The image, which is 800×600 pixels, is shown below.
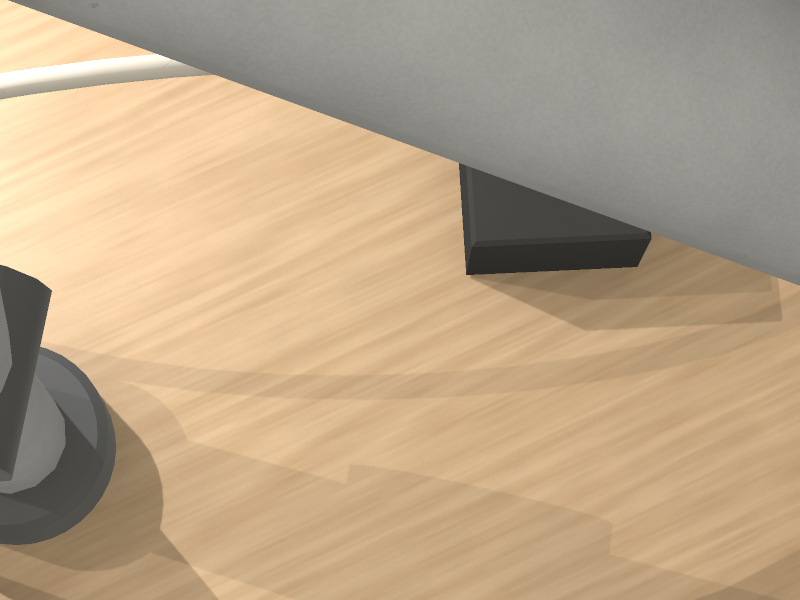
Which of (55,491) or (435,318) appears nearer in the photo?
(55,491)

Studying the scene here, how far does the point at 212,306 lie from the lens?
0.864 metres

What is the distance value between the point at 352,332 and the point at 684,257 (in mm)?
153

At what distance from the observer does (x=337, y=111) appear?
310mm

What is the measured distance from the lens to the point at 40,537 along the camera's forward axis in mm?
822

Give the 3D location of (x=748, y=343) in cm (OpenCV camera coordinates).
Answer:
(15.5, 1.9, 86.5)

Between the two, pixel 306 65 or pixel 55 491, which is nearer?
pixel 306 65

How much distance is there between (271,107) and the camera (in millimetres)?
889

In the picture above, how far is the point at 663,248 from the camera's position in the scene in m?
0.875

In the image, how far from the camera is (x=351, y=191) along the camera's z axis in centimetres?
87.9

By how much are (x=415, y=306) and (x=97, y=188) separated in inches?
6.05

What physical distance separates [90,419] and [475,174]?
0.193 meters

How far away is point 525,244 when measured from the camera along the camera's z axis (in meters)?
0.826

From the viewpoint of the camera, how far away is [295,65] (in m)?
0.295

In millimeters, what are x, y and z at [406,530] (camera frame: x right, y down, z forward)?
(3, 100, 840)

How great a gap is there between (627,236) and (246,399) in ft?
0.594

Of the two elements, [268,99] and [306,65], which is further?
[268,99]

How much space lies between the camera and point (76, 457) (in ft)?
2.658

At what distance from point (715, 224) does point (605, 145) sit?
0.105 ft

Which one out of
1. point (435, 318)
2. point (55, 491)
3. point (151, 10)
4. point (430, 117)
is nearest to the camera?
point (151, 10)

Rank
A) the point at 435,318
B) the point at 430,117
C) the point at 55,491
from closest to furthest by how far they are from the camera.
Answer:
1. the point at 430,117
2. the point at 55,491
3. the point at 435,318

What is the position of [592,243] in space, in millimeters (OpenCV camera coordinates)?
(82, -24, 830)
